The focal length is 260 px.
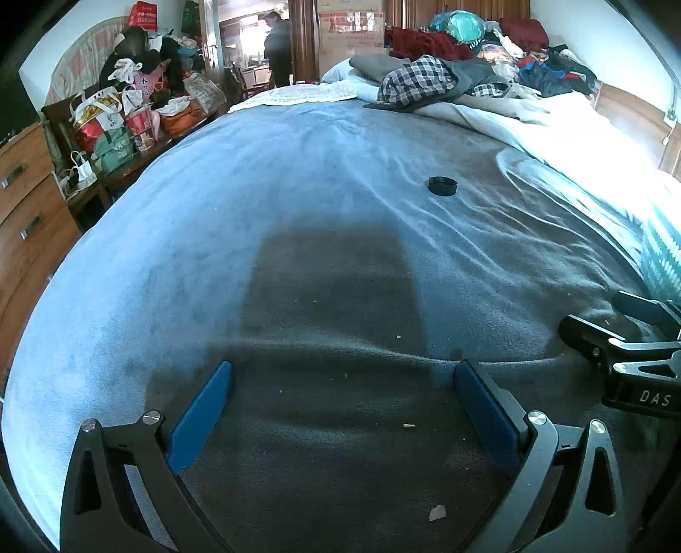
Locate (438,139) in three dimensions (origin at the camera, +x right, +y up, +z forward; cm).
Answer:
(17.5, 26.4, 39.0)

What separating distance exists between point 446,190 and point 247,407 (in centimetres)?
24.1

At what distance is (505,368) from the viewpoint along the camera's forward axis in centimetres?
10.4

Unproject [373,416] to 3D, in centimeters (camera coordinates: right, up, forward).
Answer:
(1.3, -5.1, 9.4)

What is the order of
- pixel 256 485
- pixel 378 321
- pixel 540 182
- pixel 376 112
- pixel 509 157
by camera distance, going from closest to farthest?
pixel 256 485
pixel 378 321
pixel 540 182
pixel 509 157
pixel 376 112

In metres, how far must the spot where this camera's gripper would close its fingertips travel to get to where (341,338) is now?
0.015

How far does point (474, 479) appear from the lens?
0.233 feet

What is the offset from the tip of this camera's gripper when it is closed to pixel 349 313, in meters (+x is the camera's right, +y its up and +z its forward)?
(0.005, 0.022, 0.000)

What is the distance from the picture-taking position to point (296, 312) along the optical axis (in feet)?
0.428

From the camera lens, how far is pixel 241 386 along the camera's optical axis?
0.335 feet

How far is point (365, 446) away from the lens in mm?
85

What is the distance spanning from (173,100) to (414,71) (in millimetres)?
1264

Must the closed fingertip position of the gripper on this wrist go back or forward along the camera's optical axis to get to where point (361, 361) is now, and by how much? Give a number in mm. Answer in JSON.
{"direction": "back", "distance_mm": 20}

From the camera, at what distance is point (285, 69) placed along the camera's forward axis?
2.408 metres

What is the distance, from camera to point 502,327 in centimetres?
12.1

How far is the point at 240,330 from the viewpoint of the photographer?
0.122 m

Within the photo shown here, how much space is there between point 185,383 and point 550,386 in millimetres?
178

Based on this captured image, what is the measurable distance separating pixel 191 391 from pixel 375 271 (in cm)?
11.4

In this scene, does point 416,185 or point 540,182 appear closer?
point 416,185

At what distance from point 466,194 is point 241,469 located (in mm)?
283

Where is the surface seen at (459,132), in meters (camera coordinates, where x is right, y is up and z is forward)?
(0.267, 0.346, 0.464)

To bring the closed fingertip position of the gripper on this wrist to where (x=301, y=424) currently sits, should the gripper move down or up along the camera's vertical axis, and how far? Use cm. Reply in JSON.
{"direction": "down", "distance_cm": 1.9}

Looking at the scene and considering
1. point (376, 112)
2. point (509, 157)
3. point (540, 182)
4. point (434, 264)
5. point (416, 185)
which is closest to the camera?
point (434, 264)

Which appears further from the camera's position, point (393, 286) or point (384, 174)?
point (384, 174)

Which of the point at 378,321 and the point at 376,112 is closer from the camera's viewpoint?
the point at 378,321

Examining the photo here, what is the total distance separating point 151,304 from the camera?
133mm

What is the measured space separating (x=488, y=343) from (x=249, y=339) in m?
0.119
